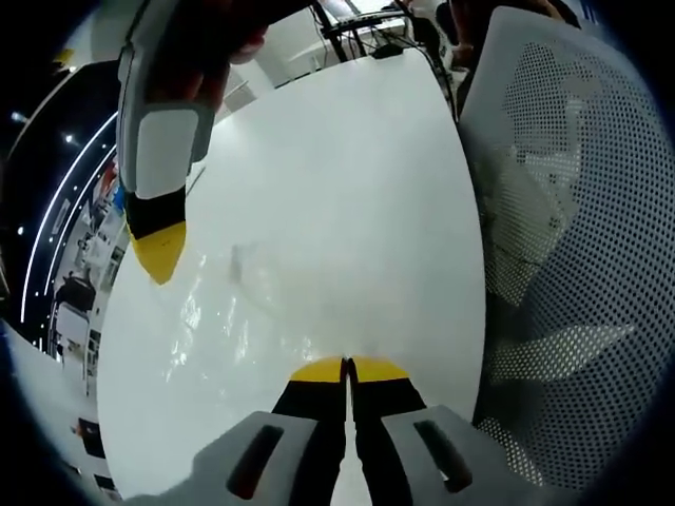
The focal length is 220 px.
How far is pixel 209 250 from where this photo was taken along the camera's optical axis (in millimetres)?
278

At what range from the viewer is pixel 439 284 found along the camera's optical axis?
144mm

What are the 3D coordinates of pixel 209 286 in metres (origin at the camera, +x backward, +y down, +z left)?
(-0.241, 0.040, 0.167)

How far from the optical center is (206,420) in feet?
0.51

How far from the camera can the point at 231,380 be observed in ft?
0.55

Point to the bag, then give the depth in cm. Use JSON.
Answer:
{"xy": [227, 316], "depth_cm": 20.6}

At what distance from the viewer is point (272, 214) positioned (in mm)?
251

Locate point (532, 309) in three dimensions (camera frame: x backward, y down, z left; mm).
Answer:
(-100, 35, -119)

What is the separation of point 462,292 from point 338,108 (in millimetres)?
365

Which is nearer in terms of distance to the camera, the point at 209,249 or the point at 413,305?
the point at 413,305

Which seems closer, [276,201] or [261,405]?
[261,405]

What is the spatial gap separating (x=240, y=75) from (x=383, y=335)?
161.29 inches

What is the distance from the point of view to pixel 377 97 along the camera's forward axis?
31.2 cm

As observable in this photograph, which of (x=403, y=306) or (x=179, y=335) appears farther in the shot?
(x=179, y=335)

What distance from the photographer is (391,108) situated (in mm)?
277

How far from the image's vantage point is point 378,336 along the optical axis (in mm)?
144

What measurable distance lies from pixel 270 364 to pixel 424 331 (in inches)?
4.89

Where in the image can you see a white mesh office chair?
[559, 242]

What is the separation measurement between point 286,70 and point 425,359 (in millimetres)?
4894
